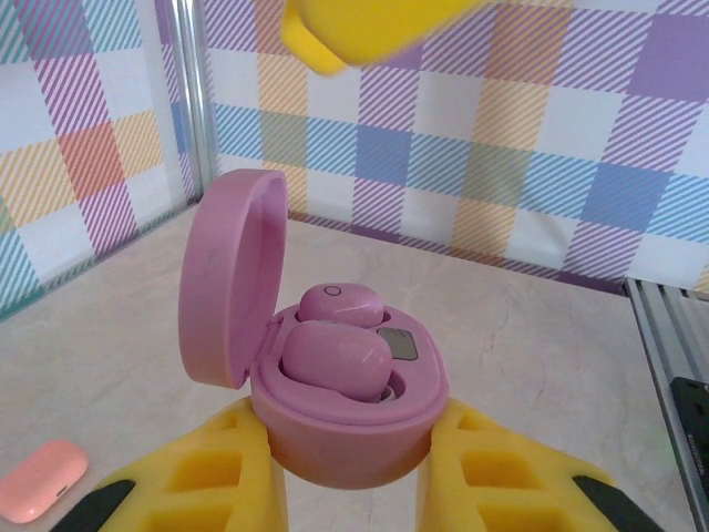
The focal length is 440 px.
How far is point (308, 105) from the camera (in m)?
0.700
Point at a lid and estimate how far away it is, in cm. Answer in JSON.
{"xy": [227, 294], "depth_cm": 6.4}
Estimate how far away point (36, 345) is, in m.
0.468
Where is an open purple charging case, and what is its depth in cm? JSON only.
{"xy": [352, 427], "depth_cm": 7.0}
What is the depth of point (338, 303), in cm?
10.1
